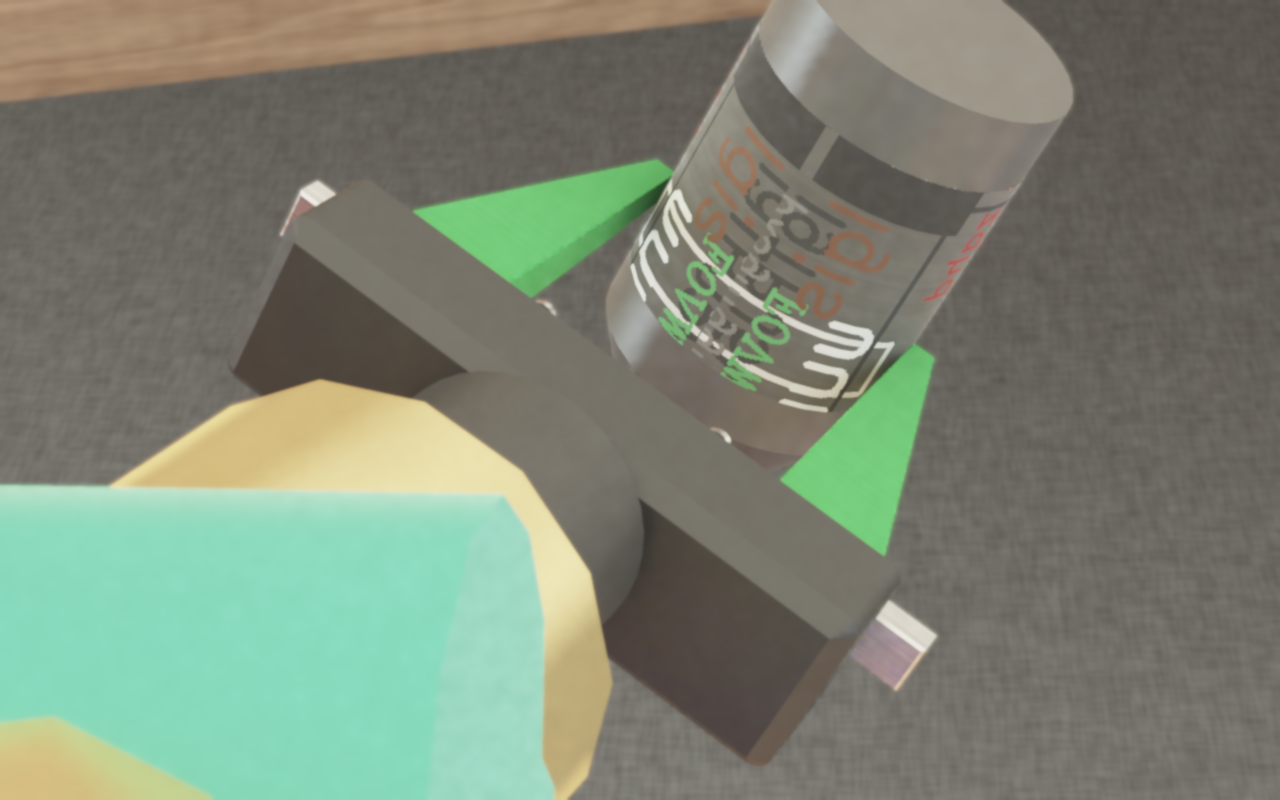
I need the actual distance from the spot at (615, 253) to the bottle at (830, 208), not the on-screen one.
(1) 234.1 centimetres (2) 144.2 centimetres (3) 380.0 centimetres (4) 88.8 centimetres
1
I need the actual distance from the spot at (1278, 428) to the spot at (588, 231), not the on-screen one.
(1) 75.8 centimetres (2) 126.2 centimetres (3) 210.2 centimetres (4) 45.5 centimetres
3
I need the actual distance from the spot at (785, 59) to the spot at (410, 67), not the on-screen one.
(1) 275.8 centimetres (2) 413.7 centimetres
1
I need the actual distance from the spot at (712, 230) to the spot at (443, 433), not the on-screen one.
(1) 51.1 centimetres (2) 25.8 centimetres (3) 13.0 centimetres
3
The bottle at (830, 208) closer than the spot at (410, 67)?
(1) Yes (2) No
1
What's the distance from my viewpoint to the spot at (785, 59)?
(1) 82.3 centimetres (2) 22.3 centimetres (3) 158.0 centimetres (4) 42.9 centimetres
4
Range to the spot at (588, 231)?
(1) 43.8 centimetres (2) 21.9 centimetres
1
